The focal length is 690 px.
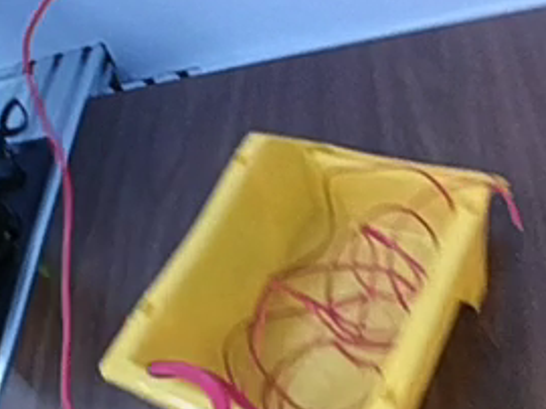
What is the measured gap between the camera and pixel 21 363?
1.252 ft

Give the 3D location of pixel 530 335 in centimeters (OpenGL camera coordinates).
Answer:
(12.5, -6.5, -31.6)

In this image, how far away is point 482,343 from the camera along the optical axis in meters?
0.321

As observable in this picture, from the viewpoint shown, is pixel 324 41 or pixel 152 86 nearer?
pixel 152 86

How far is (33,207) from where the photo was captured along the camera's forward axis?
0.464 metres

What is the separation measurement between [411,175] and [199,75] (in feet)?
0.763

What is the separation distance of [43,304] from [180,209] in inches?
4.15

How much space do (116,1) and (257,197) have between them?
29.2 cm

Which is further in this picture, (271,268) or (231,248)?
(271,268)

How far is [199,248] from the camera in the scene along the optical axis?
304 millimetres

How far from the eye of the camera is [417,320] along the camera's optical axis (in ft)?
0.827

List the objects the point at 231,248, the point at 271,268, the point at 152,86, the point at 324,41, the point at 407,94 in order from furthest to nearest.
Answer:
the point at 324,41 → the point at 152,86 → the point at 407,94 → the point at 271,268 → the point at 231,248

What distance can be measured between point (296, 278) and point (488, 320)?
0.103 m

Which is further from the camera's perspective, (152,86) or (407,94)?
(152,86)

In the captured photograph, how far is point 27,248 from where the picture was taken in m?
0.442

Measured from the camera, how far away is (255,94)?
48.2 centimetres

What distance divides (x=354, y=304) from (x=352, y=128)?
0.432 feet

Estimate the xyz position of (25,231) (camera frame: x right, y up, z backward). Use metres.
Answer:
(-0.168, -0.021, -0.449)

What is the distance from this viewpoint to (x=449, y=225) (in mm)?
274

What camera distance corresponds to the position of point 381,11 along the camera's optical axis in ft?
1.778

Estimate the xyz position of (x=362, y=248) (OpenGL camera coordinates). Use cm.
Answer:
(4.8, -2.4, -36.7)

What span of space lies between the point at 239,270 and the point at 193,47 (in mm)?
302

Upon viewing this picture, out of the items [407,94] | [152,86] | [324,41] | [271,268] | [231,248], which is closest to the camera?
[231,248]
